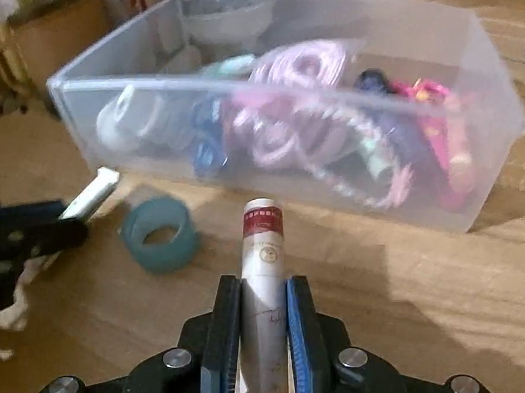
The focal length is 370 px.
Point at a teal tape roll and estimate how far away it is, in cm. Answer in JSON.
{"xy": [158, 213], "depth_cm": 19.1}
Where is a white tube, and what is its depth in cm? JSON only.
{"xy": [264, 346], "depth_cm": 10.4}
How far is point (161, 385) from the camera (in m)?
0.07
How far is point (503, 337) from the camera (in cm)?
13.0
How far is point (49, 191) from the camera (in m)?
0.24
